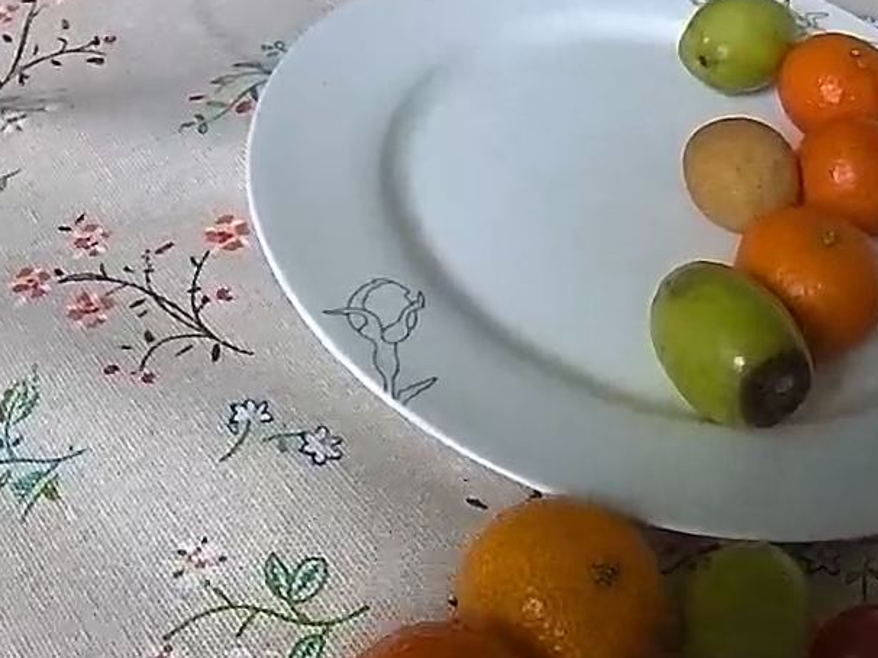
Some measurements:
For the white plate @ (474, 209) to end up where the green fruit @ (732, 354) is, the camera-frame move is 5 cm right, 4 cm down and 5 cm back.
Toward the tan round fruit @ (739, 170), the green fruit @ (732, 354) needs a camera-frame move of 1 cm right, 5 cm up and 4 cm forward.
